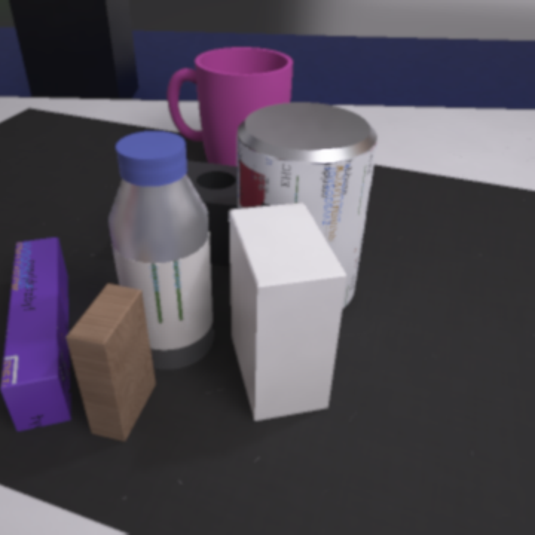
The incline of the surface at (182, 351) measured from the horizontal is 89 degrees.
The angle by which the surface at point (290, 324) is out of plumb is 0 degrees.
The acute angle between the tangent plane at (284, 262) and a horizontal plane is 0 degrees.
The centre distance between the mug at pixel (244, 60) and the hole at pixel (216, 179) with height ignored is 0.13 metres.
